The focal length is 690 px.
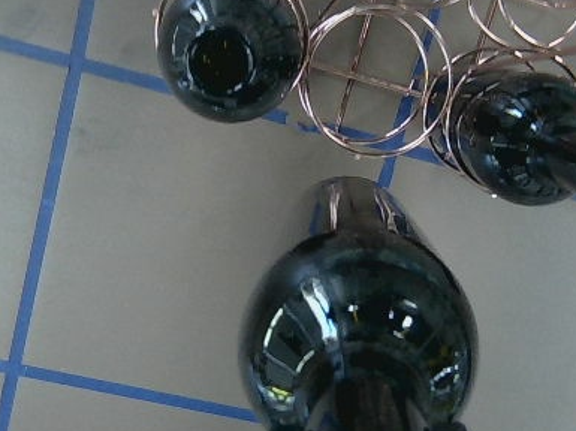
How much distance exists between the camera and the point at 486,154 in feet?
1.187

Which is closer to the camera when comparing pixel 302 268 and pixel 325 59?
pixel 302 268

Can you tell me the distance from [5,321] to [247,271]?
18.7 cm

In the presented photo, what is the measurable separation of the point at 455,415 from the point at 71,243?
1.285 feet

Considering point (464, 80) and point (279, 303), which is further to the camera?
point (464, 80)

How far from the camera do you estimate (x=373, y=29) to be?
49.4 centimetres

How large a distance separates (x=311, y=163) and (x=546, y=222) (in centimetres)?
19.1

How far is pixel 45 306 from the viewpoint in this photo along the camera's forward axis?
533mm

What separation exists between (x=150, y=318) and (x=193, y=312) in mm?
33

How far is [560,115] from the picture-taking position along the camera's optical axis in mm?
337

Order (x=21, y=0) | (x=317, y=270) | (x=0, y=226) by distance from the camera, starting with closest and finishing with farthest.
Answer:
(x=317, y=270) < (x=21, y=0) < (x=0, y=226)

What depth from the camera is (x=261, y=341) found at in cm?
19.7

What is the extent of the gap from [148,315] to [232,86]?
32.3 cm

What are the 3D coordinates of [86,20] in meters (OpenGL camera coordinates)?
(-0.140, 0.136, -0.486)

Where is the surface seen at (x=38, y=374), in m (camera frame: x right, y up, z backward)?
(-0.193, -0.124, -0.546)

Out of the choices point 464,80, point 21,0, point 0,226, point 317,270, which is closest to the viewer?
point 317,270

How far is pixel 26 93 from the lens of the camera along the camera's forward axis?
49.6cm

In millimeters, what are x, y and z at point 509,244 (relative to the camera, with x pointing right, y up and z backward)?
(174, -23, -537)

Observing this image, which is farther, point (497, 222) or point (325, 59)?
point (497, 222)

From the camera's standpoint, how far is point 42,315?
1.756 feet

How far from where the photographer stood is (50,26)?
1.595 feet

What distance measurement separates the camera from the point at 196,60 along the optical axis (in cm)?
25.1
